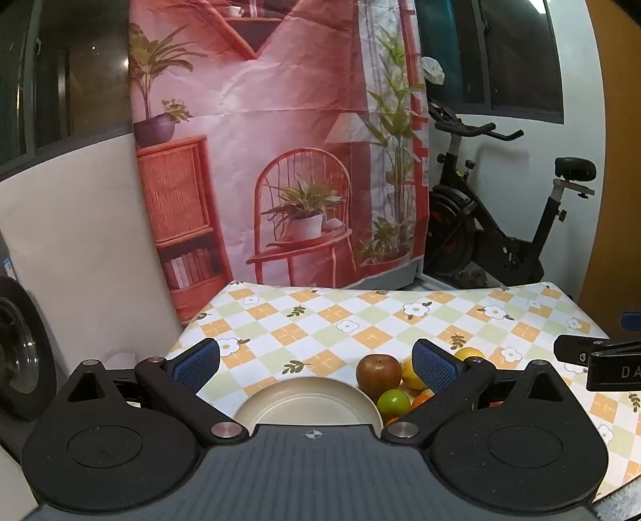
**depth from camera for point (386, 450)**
0.053 m.

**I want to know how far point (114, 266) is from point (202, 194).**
0.530 m.

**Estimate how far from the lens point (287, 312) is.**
0.645 m.

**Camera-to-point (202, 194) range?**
0.851 m.

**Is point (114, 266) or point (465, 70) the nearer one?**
Point (114, 266).

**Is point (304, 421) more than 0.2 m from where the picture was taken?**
Yes.

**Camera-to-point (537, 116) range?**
1.095 m.

